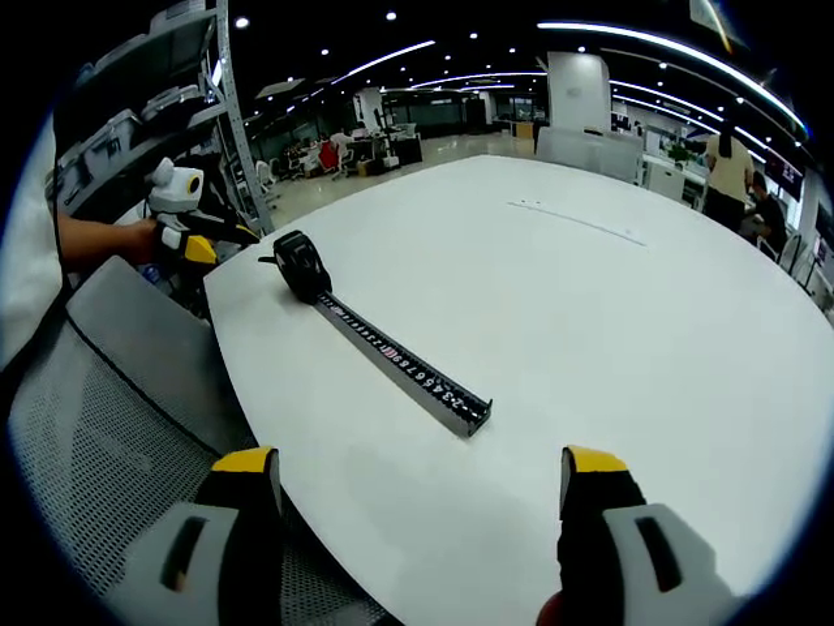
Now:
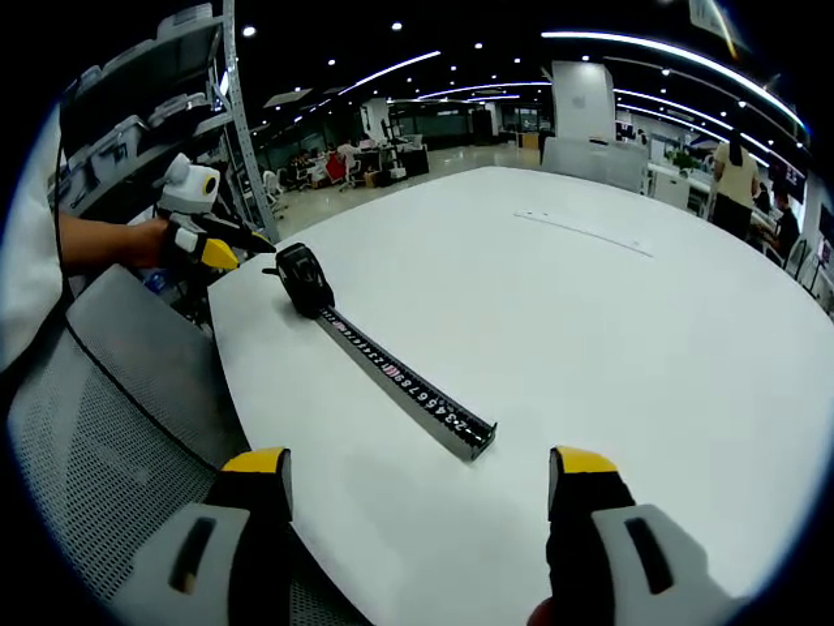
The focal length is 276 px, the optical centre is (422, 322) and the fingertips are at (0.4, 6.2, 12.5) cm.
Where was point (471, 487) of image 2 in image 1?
[468, 464]
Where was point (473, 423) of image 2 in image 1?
[469, 400]
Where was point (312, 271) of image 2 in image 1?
[309, 258]
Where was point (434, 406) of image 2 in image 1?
[432, 384]
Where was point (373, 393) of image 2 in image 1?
[371, 374]
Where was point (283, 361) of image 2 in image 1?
[281, 347]
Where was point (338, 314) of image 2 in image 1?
[335, 299]
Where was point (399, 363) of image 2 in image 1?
[397, 344]
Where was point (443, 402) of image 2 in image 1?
[440, 380]
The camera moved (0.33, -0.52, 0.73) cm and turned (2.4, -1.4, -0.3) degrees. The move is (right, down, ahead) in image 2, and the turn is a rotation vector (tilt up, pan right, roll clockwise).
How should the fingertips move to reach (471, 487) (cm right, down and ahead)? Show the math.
Match in image 1: (468, 464)
Lens distortion: too large to triangulate
Estimated depth ≈ 15.7 cm
Right of the camera ≈ 3.2 cm
Down from the camera ≈ 10.9 cm
From the fingertips = (right, down, depth) - fingertips = (3.2, 10.9, 15.7) - (0.4, 6.2, 12.5) = (2.8, 4.7, 3.2) cm
Would the fingertips close on that exact spot? no
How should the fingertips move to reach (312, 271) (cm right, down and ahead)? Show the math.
Match in image 1: (309, 258)
Lens distortion: small
With the camera's turn undone = (309, 258) rotated by (-2.4, 1.4, 0.3) degrees = (318, 270)
Disparity in x = 318 - 312 = 6 px, too small to triangulate
Estimated depth ≈ 31.5 cm
Right of the camera ≈ -13.5 cm
Down from the camera ≈ -6.2 cm
From the fingertips = (right, down, depth) - fingertips = (-13.5, -6.2, 31.5) - (0.4, 6.2, 12.5) = (-13.9, -12.4, 19.0) cm
Would the fingertips close on that exact spot? no
